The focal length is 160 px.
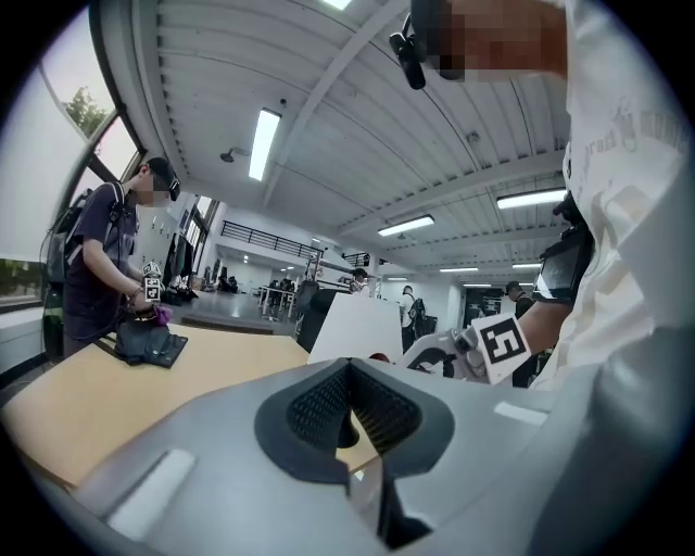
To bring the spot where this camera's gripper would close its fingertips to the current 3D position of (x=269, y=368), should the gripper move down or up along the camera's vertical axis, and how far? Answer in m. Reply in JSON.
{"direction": "down", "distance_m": 0.338}

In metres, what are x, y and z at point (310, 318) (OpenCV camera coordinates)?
(-0.251, 0.282, 1.085)

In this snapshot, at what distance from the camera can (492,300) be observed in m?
3.83

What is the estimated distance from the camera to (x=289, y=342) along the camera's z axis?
3.359ft

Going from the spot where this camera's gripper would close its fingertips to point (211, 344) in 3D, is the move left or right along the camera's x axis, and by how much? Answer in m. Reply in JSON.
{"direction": "left", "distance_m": 0.689}

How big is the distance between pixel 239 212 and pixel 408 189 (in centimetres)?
485.9

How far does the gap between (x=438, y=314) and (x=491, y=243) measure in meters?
2.34

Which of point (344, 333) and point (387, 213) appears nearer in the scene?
point (344, 333)

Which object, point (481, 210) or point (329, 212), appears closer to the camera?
point (481, 210)

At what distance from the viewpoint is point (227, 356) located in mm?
600

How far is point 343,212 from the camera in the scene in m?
3.31

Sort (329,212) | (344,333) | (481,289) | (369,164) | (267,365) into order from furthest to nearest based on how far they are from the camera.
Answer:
(481,289) → (329,212) → (369,164) → (267,365) → (344,333)

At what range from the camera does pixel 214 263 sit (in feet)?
15.75

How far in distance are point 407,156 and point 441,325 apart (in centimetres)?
424.5

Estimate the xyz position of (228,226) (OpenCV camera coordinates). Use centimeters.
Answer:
(-363.3, -157.6, 428.8)

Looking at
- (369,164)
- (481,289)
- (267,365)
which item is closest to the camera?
(267,365)

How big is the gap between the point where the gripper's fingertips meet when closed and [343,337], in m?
0.21

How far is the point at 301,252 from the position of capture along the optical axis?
501.3 cm

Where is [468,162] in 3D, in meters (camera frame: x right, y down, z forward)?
(1.465, -1.390, 1.458)

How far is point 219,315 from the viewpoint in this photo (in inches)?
110.27

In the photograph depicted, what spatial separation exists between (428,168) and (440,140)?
46.1 centimetres

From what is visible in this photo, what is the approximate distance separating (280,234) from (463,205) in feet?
15.58

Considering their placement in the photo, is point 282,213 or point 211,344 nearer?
point 211,344

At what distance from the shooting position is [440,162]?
1.61 m

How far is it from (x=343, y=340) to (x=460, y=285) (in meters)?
5.34

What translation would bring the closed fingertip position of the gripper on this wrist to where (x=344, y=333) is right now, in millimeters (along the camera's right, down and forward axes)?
(-12, 58, 202)

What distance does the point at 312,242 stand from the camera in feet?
16.90
